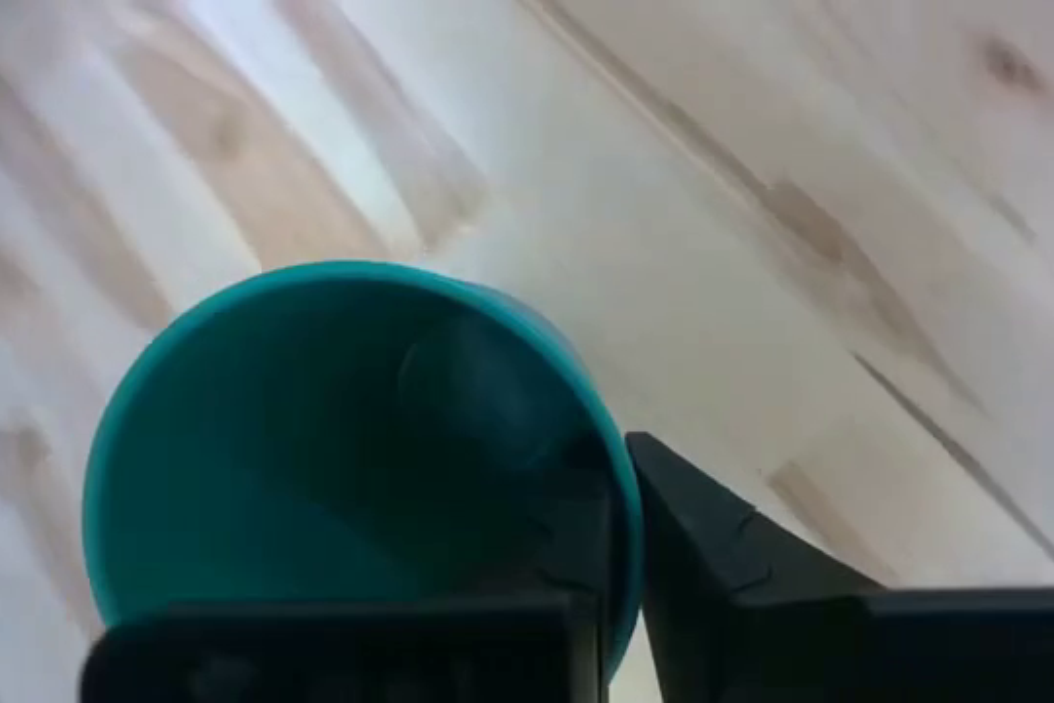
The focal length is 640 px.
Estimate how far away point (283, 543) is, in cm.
11.7
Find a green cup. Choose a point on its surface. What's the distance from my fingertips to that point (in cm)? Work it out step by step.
Where the fingertips would meet: at (633, 457), depth: about 10.9 cm
Green cup: at (336, 411), depth: about 14.0 cm
Forward = object depth - fingertip depth = 14.0 - 10.9 = 3.1 cm
Right of the fingertips: about -6.2 cm
Down from the fingertips: about -0.5 cm
Distance = sqrt(forward^2 + right^2 + down^2) = sqrt(3.1^2 + (-6.2)^2 + (-0.5)^2) = 6.9 cm
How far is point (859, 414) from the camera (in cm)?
18.4
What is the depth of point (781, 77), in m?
0.19
